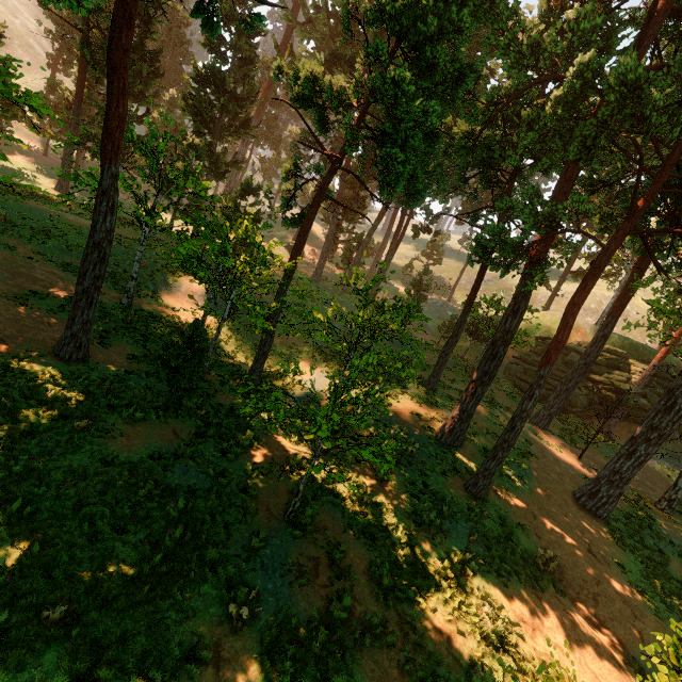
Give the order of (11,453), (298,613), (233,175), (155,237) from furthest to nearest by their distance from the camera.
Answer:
(233,175)
(155,237)
(11,453)
(298,613)

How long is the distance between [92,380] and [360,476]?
10.3m

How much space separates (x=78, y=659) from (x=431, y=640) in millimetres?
7261

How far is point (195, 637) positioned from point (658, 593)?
1623 cm

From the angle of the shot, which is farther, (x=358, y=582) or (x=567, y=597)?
(x=567, y=597)

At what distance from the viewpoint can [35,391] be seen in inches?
419

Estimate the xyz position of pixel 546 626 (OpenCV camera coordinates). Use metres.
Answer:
(5.86, 8.14, 9.73)

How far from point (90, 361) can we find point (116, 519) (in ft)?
25.1

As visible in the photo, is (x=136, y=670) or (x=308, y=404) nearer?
(x=136, y=670)

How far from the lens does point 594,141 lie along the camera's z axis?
40.4 ft

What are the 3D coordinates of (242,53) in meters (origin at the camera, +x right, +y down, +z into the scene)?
(-8.95, -26.08, 30.97)

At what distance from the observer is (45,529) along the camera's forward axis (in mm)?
7367

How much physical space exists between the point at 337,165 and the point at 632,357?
114 ft

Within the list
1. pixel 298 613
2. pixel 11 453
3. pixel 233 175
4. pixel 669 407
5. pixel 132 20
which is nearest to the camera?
pixel 298 613

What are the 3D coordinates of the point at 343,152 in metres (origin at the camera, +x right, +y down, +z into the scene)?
(0.12, -8.48, 15.37)

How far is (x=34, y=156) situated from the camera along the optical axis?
4050cm

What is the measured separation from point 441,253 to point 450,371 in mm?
36028

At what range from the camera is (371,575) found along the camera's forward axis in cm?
912

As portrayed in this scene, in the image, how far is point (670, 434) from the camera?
14398mm

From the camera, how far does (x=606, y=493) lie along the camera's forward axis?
15.5 meters

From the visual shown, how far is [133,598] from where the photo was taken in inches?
267

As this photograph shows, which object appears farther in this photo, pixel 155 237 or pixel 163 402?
pixel 155 237

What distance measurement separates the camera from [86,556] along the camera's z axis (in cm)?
718
